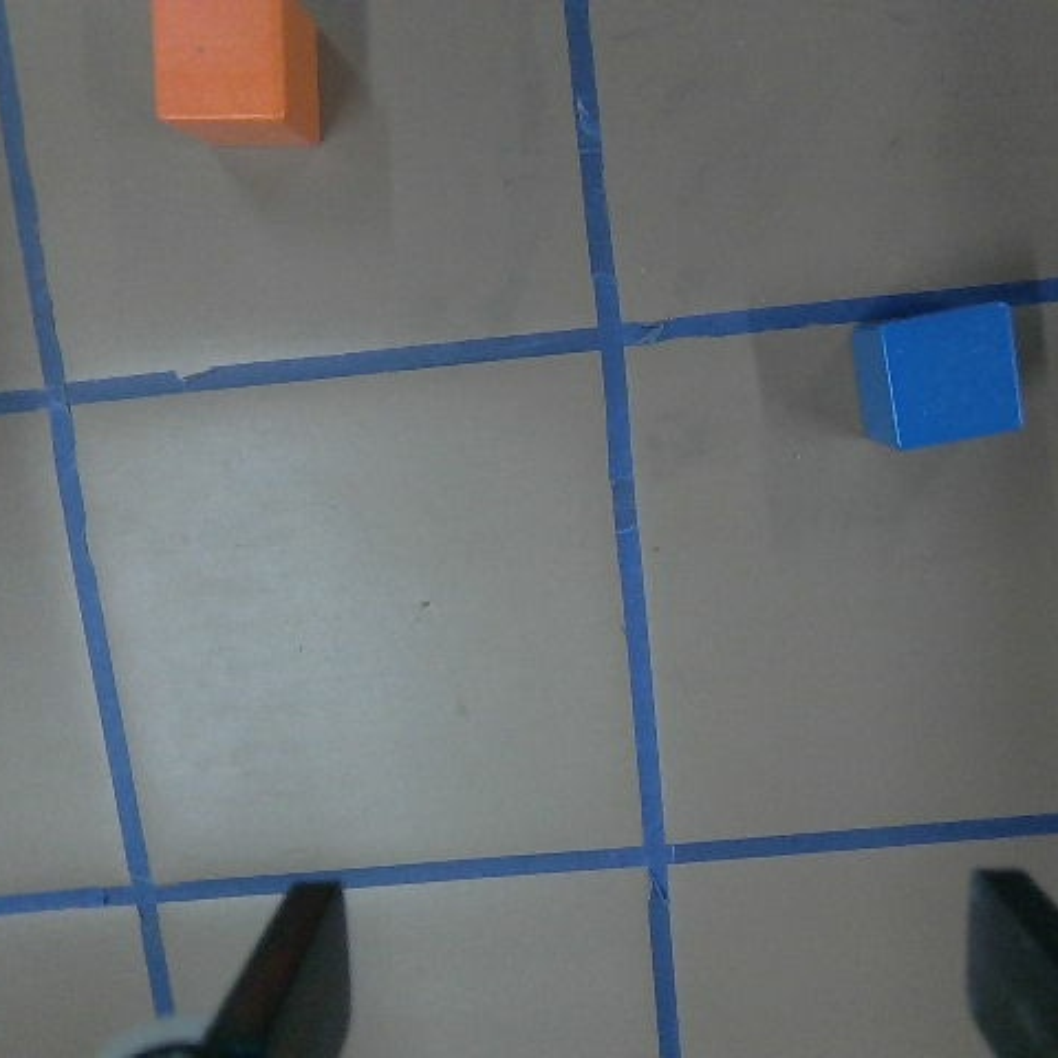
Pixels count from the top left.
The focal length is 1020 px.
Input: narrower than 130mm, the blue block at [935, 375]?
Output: Yes.
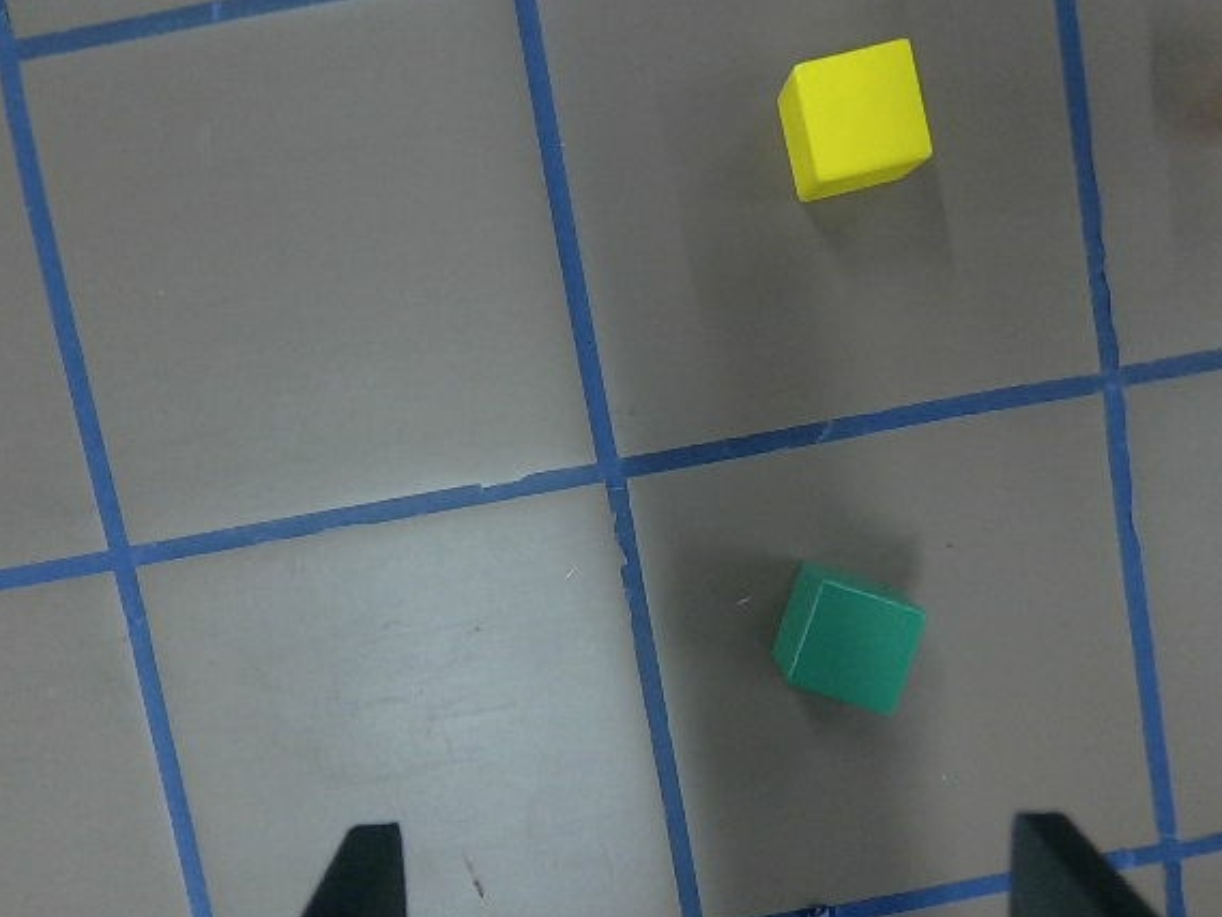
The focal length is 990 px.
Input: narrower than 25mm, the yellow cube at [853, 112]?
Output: No.
